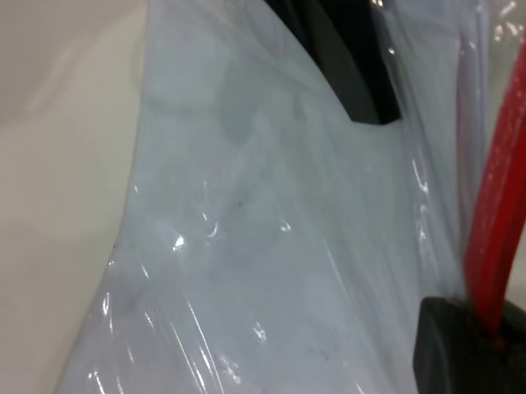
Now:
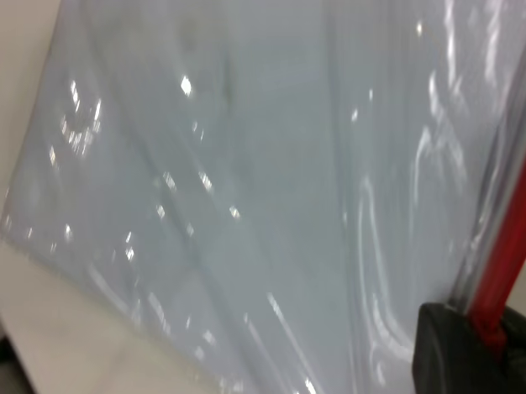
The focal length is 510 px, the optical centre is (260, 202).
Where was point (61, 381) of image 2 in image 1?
out of view
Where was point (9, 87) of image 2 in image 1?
[25, 303]
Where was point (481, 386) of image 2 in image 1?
on the gripper
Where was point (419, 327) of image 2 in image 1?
on the gripper
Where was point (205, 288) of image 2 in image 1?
out of view
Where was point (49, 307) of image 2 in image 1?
out of view
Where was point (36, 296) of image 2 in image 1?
out of view
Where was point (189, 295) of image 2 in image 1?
out of view
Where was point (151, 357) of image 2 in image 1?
out of view
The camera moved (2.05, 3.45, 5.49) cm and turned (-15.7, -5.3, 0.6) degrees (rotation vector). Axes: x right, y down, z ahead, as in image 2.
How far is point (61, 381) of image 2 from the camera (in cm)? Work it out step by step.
In image 1: out of view, so can't triangulate
Depth ~ 26.3 cm
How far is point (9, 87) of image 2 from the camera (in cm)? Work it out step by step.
In image 1: (25, 303)
Lens distortion: small
With the camera's turn undone = (25, 303) rotated by (15.7, 5.3, -0.6) degrees = (84, 163)
Disparity in y = 163 - 87 = 76 px
Pixels from centre = 163 - 202 = -39 px
Depth = (focal length * move down - pixels from centre * move ahead) / disparity = (510 * 3.45 - (-39) * 5.49) / 76 = (1759.5 - (-214.11)) / 76 = 1973.61 / 76 = 26.0 cm
